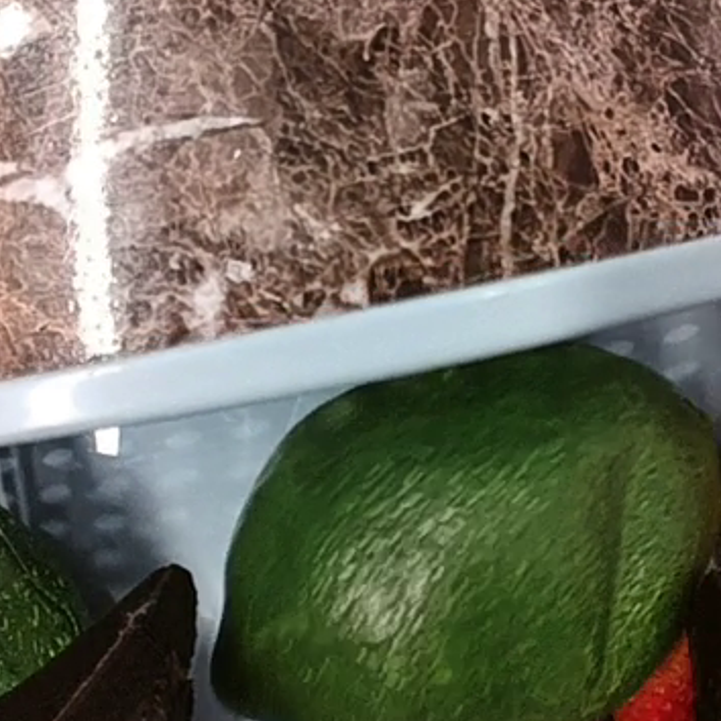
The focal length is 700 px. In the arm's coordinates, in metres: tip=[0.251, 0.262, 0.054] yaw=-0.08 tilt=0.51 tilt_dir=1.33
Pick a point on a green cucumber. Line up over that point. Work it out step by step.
Green cucumber: pixel (1, 603)
Going straight down, the gripper lands at: (444, 613)
Offset right in the image: about -0.079 m
Offset up in the image: about -0.008 m
Image right, in the arm's axes = (cos(yaw), sin(yaw)) = (cos(-0.08), sin(-0.08)) = (0.997, -0.080)
Image up, in the arm's axes = (-sin(yaw), cos(yaw)) = (0.080, 0.997)
Move = offset right * image right + offset up * image up = -0.079 * (0.997, -0.080) + (-0.008) * (0.080, 0.997) = (-0.079, -0.002) m
Goal = tip + move = (0.251, 0.262) + (-0.079, -0.002) = (0.172, 0.260) m
Length of the move = sqrt((-0.079)^2 + (-0.002)^2) = 0.079 m
Lined up before moving (within 0.02 m)? 0.079 >= 0.02, so no
